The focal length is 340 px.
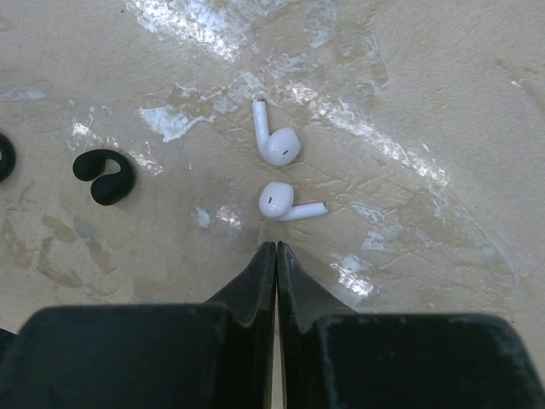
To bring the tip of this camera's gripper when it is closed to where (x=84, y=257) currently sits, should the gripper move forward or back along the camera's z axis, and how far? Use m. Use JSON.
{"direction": "forward", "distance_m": 0.020}

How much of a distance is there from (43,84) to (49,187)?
4.8 cm

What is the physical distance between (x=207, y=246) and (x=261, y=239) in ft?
0.090

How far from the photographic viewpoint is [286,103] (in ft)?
0.502

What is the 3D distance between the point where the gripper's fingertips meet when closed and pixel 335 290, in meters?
0.042

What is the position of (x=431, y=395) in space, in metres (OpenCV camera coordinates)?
(0.013, 0.016, 0.029)

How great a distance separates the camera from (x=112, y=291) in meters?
0.172

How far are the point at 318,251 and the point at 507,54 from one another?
0.402ft

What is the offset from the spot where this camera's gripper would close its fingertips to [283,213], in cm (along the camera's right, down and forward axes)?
(0.4, -1.6, 0.5)

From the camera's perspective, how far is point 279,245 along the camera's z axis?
142 mm

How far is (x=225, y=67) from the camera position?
0.494 ft

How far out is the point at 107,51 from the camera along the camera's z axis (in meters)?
0.151

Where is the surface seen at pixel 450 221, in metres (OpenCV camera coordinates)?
(0.083, 0.006, 0.161)

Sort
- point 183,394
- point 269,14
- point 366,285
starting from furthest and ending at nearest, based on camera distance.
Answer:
point 366,285, point 269,14, point 183,394

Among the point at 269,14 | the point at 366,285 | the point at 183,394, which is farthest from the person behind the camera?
the point at 366,285

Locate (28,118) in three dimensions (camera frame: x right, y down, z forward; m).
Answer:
(-0.119, -0.043, 0.157)

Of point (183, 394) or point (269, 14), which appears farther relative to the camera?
point (269, 14)

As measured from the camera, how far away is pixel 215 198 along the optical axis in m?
0.162

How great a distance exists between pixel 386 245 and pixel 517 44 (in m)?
0.106

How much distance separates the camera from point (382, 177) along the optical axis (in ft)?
0.519

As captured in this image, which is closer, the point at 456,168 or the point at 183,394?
the point at 183,394

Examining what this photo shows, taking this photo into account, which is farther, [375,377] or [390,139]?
[390,139]

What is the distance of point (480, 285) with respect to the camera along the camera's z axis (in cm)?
16.7

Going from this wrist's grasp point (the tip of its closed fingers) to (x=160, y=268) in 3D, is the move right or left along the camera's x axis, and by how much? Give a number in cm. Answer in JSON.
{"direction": "left", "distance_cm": 5.9}

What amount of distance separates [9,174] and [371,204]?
177 mm

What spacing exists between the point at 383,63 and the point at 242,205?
0.300ft

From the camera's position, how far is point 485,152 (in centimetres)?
15.5
